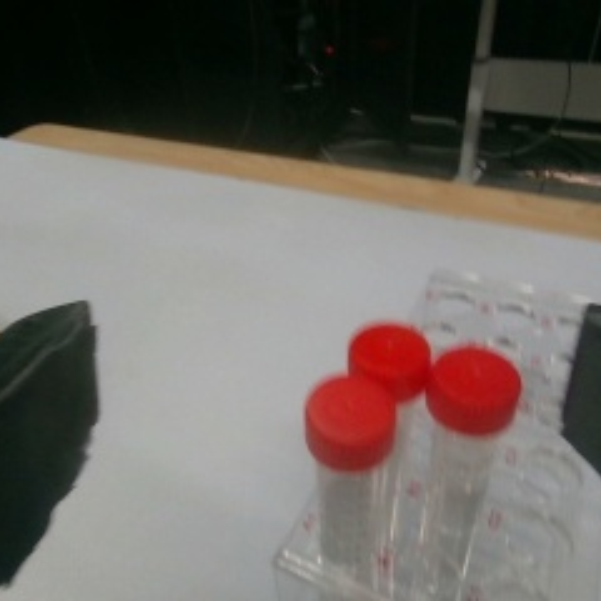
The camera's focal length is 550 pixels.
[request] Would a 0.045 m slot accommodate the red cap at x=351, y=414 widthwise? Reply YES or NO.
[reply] YES.
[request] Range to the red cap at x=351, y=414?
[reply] ~0.120 m.
